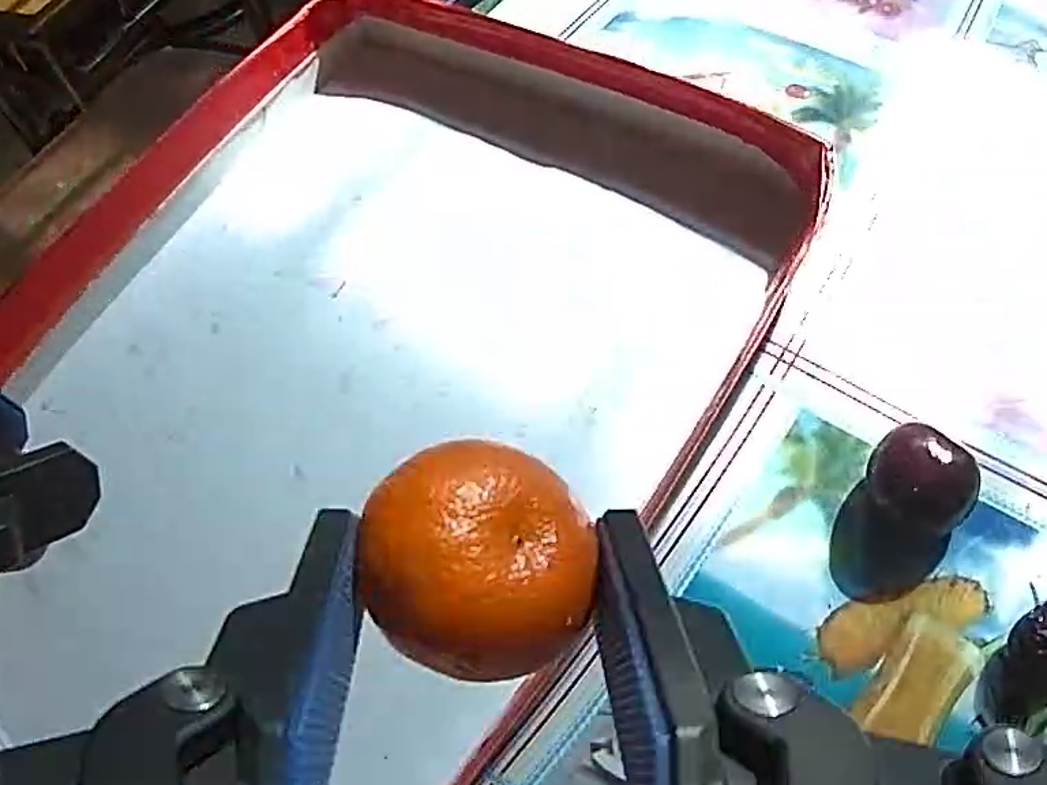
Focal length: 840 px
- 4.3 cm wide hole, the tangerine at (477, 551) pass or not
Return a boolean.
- True
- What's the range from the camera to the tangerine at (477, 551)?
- Roughly 105 mm
